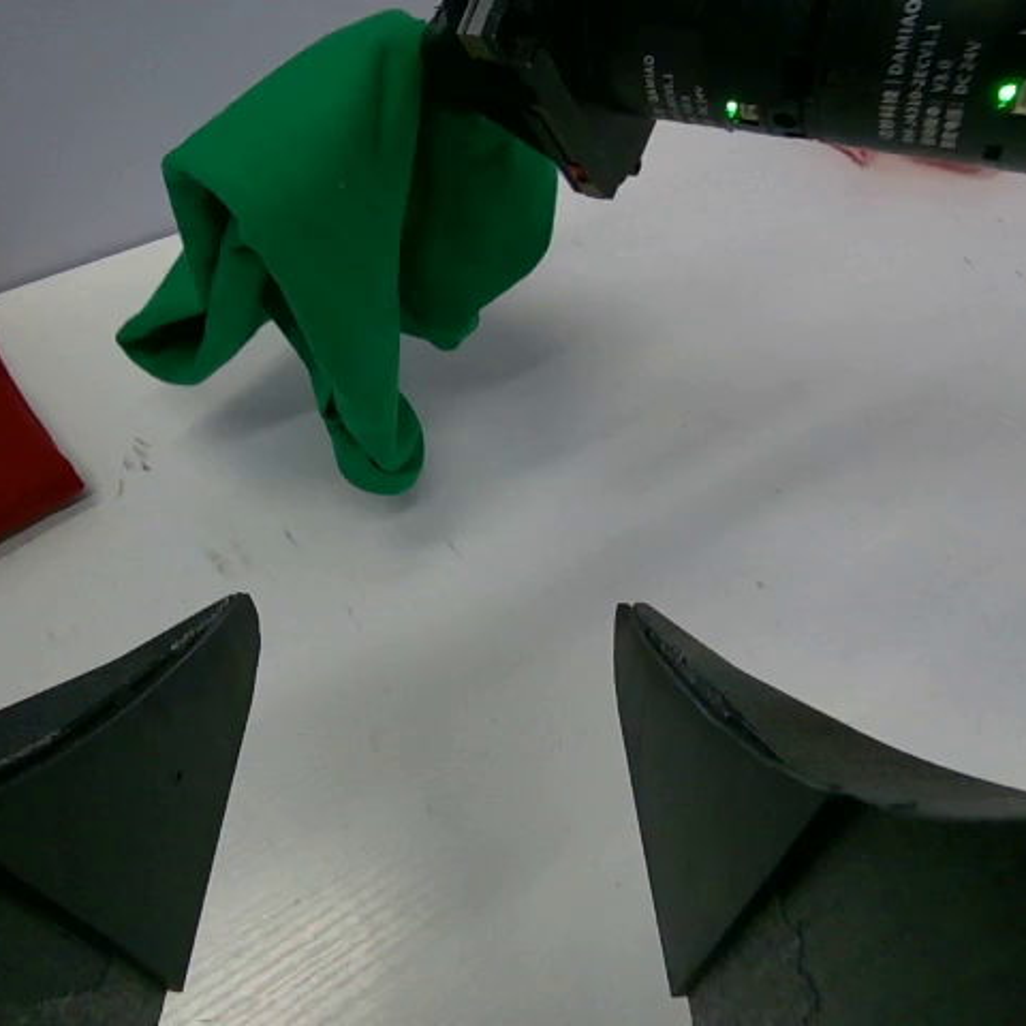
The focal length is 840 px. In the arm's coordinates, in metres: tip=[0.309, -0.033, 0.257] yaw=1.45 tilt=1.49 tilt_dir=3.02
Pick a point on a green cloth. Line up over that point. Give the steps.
Green cloth: pixel (351, 212)
Going straight down, the gripper lands at: (444, 894)
Error right in the image ≈ -0.033 m
Error up in the image ≈ 0.172 m
Image right, in the arm's axes = (cos(yaw), sin(yaw)) = (cos(1.45), sin(1.45)) = (0.121, 0.993)
Image up, in the arm's axes = (-sin(yaw), cos(yaw)) = (-0.993, 0.121)
Move = error right × image right + error up × image up = -0.033 × (0.121, 0.993) + 0.172 × (-0.993, 0.121) = (-0.175, -0.012) m
New position = tip + move = (0.309, -0.033) + (-0.175, -0.012) = (0.134, -0.045) m
Length of the move = √((-0.175)² + (-0.012)²) = 0.175 m
Already lined up (within 0.02 m)? 0.175 ≥ 0.02, so no
